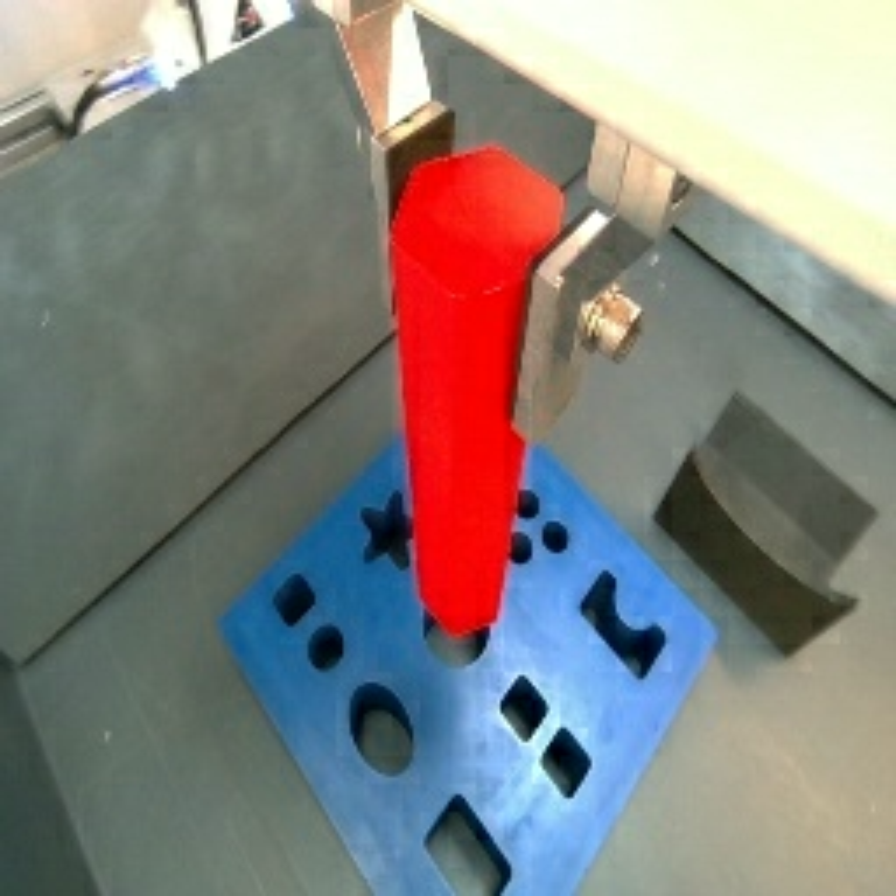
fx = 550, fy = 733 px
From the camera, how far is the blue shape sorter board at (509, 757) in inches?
12.4in
